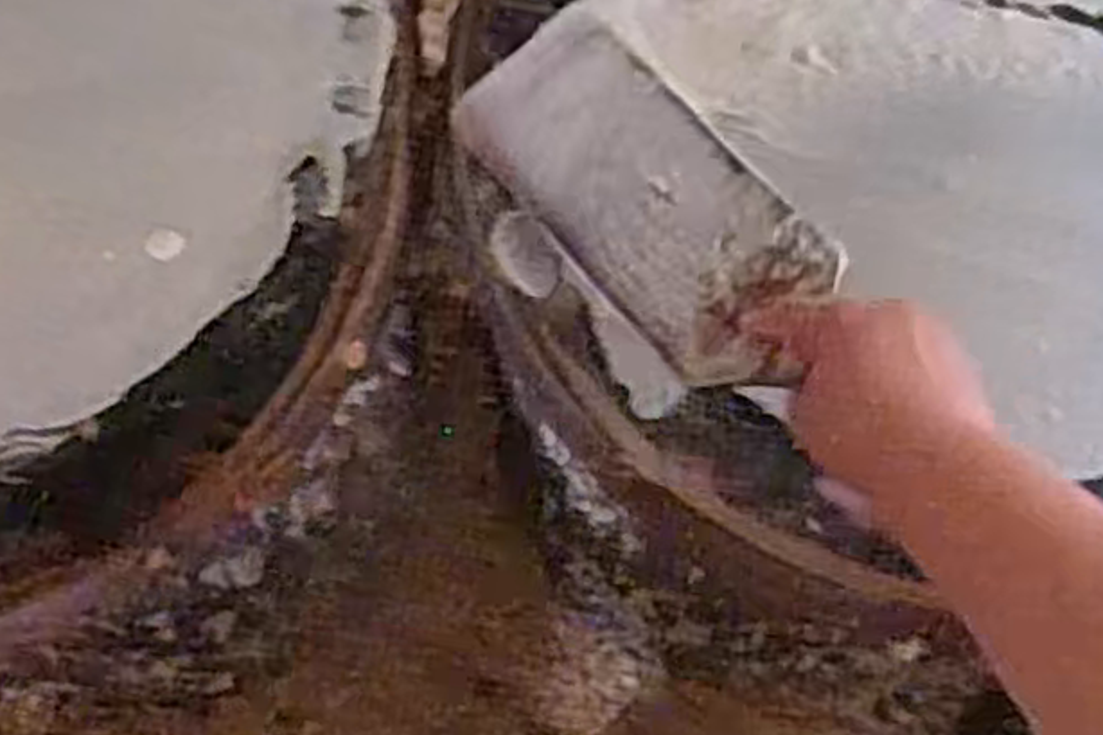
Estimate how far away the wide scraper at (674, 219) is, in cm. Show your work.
Endpoints: (476, 82), (789, 382)
Actual size ~ 22.5 cm
Size in pixels = sqrt((789 - 476)**2 + (382 - 82)**2) = 434 px
Focal length ~ 1310 px
Distance from the camera = focal length * actual size / size in pixels = 1310 * 22.5 / 434 = 67.9 cm
